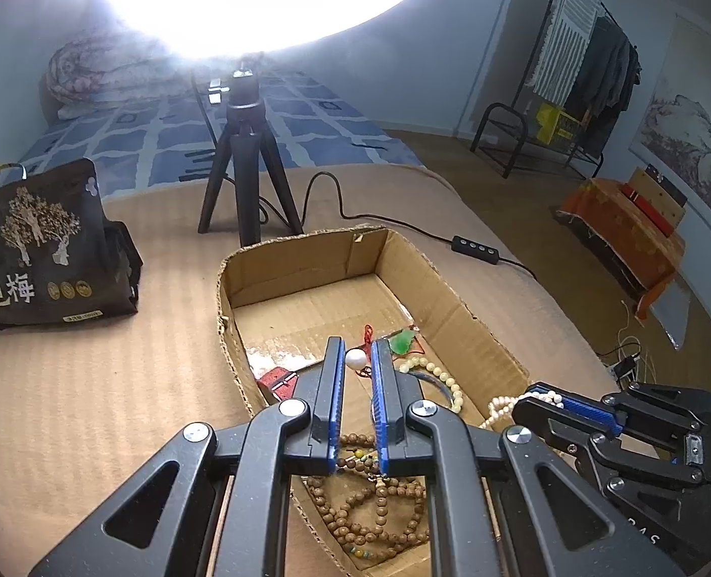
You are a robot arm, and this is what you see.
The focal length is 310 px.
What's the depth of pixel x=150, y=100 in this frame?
0.634 m
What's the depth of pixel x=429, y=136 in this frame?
1.741 m
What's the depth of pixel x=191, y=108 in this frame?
0.621 m
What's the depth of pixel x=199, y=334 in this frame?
0.240 m
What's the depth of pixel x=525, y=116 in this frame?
1.437 m
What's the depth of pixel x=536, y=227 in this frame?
1.242 m
